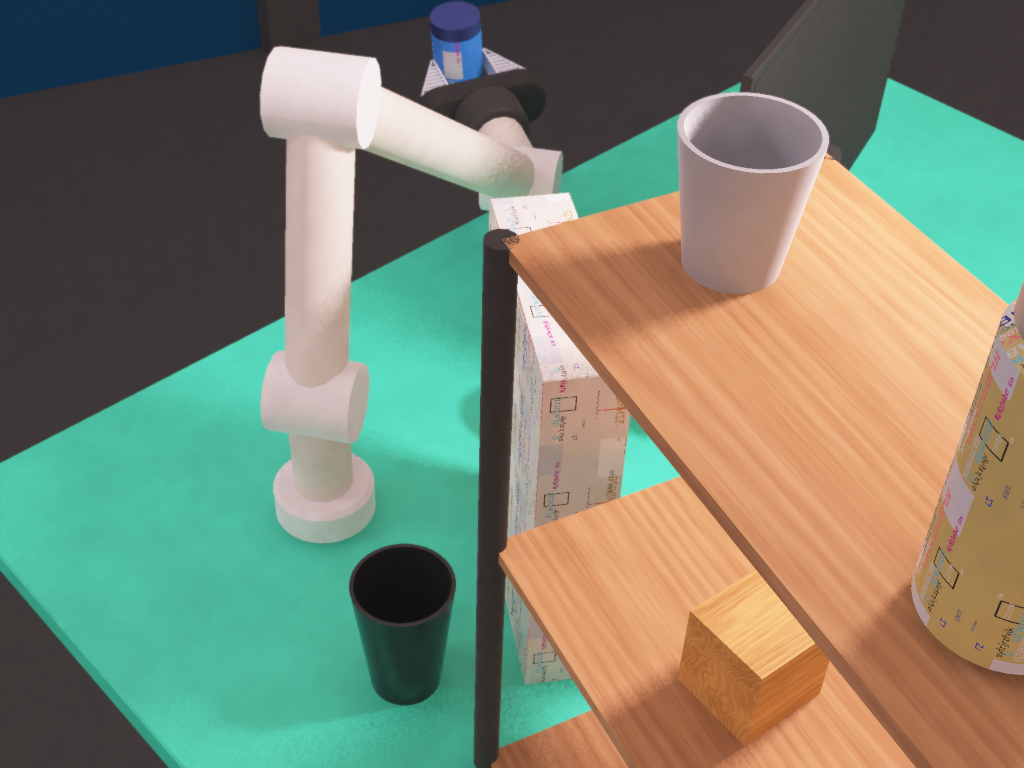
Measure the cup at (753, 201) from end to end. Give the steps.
Real size ≈ 9.4 cm
Edge pixels: (753, 93), (753, 292)
Size in pixels = 292 - 93 = 199 px
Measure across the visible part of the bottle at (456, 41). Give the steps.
Real size ≈ 5.0 cm
Edge pixels: (432, 44), (481, 39)
Size in pixels = √((481 - 432)² + (44 - 39)²) = 49 px
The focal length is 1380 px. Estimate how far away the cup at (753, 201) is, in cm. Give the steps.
Depth = focal length × real size / size in pixels = 1380 × 9.4 / 199 = 65.2 cm
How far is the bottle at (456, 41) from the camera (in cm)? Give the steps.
Depth = focal length × real size / size in pixels = 1380 × 5.0 / 49 = 140.8 cm
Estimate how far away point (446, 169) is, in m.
1.147
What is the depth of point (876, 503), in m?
0.564
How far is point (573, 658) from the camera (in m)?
0.782
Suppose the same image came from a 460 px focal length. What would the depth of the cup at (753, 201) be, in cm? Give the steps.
Depth = focal length × real size / size in pixels = 460 × 9.4 / 199 = 21.7 cm
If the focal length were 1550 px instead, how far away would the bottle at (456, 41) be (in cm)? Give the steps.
Depth = focal length × real size / size in pixels = 1550 × 5.0 / 49 = 158.2 cm
